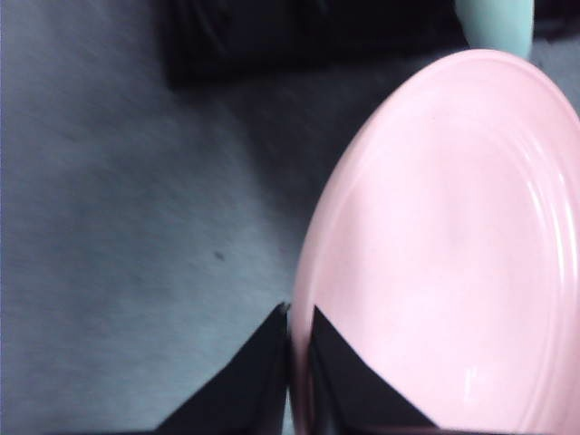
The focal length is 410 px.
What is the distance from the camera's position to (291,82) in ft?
0.972

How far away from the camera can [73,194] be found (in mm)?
262

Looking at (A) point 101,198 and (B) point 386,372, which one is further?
(A) point 101,198

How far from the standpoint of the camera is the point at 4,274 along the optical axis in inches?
9.92

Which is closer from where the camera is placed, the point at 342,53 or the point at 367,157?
the point at 367,157

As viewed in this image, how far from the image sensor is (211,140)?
0.282m

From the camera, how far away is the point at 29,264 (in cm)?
25.5

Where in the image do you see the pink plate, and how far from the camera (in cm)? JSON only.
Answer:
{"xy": [453, 255], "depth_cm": 17.9}

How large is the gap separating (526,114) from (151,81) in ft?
0.732

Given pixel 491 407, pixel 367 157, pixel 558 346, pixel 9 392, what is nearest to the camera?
pixel 367 157

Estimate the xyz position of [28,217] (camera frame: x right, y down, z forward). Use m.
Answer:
(-0.166, 0.000, 0.256)

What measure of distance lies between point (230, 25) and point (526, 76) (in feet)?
0.629

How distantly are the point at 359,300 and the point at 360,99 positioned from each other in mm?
197

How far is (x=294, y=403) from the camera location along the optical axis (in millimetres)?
100

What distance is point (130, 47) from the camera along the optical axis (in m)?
0.273

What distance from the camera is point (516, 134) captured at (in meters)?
0.186

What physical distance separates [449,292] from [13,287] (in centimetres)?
25.1

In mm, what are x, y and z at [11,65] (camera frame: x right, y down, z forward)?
(-178, -95, 257)
